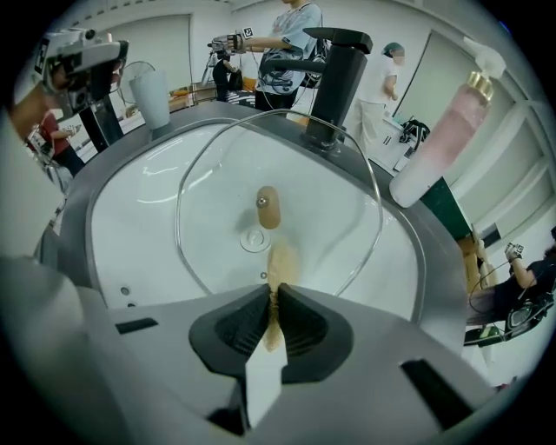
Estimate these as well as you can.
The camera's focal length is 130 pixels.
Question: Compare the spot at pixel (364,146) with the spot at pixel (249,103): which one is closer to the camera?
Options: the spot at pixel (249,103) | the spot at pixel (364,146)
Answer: the spot at pixel (364,146)

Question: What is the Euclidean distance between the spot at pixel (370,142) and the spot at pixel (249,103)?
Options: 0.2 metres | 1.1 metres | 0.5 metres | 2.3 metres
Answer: 2.3 metres

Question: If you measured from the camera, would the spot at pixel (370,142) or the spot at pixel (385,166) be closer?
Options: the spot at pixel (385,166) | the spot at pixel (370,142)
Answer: the spot at pixel (370,142)

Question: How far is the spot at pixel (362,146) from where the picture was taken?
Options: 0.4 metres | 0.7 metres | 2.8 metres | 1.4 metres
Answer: 1.4 metres

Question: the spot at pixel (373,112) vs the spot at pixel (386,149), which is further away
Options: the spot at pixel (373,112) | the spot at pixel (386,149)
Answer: the spot at pixel (386,149)

